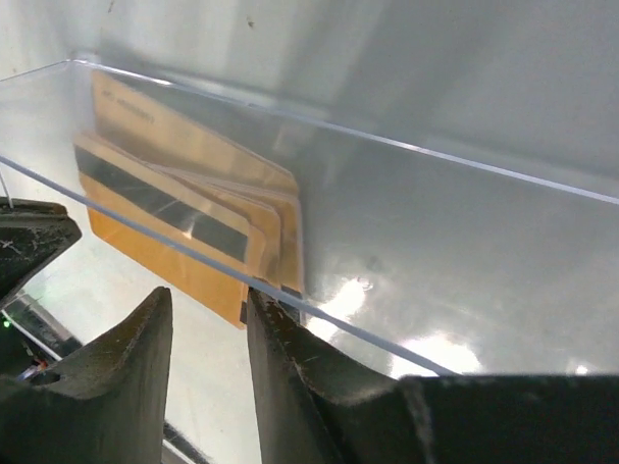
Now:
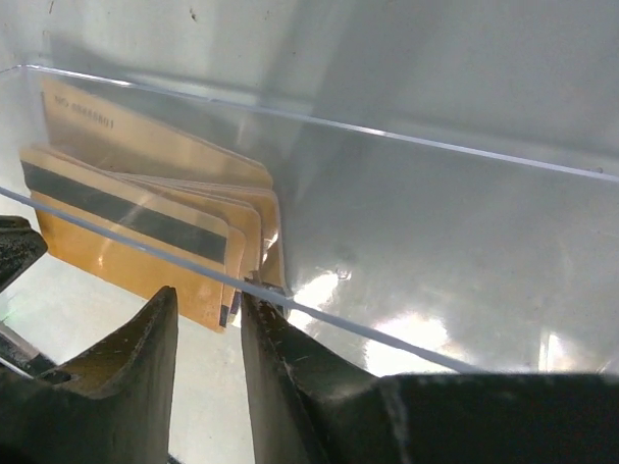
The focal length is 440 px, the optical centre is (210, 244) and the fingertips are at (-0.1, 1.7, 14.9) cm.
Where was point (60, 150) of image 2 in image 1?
[108, 140]
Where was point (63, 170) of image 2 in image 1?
[111, 158]
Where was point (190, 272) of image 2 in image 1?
[211, 268]
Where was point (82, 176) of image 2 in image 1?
[126, 166]
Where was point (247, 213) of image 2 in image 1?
[269, 216]
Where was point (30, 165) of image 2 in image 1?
[83, 151]
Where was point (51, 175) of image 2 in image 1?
[101, 162]
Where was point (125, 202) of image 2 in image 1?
[163, 194]
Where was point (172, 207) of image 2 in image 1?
[202, 202]
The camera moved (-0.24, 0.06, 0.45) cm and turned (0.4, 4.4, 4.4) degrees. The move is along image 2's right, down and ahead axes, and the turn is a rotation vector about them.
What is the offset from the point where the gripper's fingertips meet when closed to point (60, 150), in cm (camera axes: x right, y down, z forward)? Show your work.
Same point in image 1: (108, 140)
Lens distortion: small
Without the rotation = (108, 140) rotated by (-0.4, -4.4, -4.4) degrees = (64, 151)
Parallax in x = 64 - 60 = 4 px, too small to triangulate
Depth: about 16.4 cm
Right of the camera = (x - centre x) * depth / focal length = (60 - 210) * 16.4 / 440 = -5.6 cm
Down from the camera = (y - centre y) * depth / focal length = (150 - 244) * 16.4 / 440 = -3.5 cm
From the fingertips = (right, down, depth) - fingertips = (-5.6, -3.5, 16.4) - (-0.1, 1.7, 14.9) = (-5.5, -5.2, 1.5) cm
Would the fingertips close on that exact spot? no
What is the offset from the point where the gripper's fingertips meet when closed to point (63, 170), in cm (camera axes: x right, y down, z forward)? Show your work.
Same point in image 1: (111, 158)
Lens distortion: small
Without the rotation = (111, 158) rotated by (-0.4, -4.4, -4.4) degrees = (69, 169)
Parallax in x = 69 - 63 = 6 px, too small to triangulate
Depth: about 14.6 cm
Right of the camera = (x - centre x) * depth / focal length = (63 - 210) * 14.6 / 440 = -4.9 cm
Down from the camera = (y - centre y) * depth / focal length = (170 - 244) * 14.6 / 440 = -2.5 cm
From the fingertips = (right, down, depth) - fingertips = (-4.9, -2.5, 14.6) - (-0.1, 1.7, 14.9) = (-4.8, -4.2, -0.3) cm
Would the fingertips close on that exact spot? no
